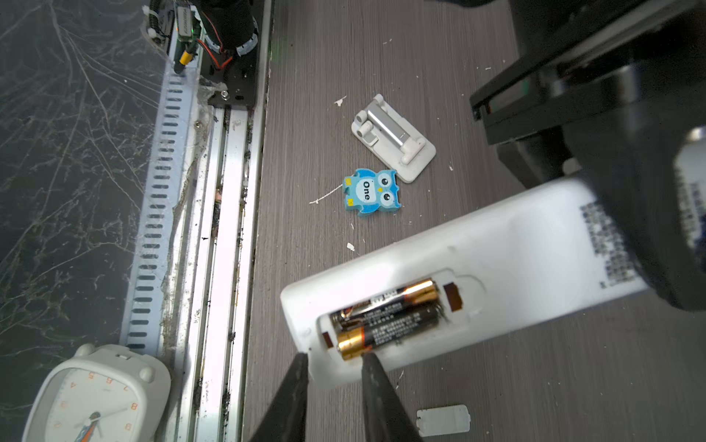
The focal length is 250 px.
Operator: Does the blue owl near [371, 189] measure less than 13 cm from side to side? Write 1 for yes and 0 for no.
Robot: 1
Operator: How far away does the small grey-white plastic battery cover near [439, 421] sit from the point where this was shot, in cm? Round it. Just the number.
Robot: 28
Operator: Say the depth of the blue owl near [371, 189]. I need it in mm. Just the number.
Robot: 310
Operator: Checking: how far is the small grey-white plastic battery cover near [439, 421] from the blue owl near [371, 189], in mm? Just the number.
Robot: 264
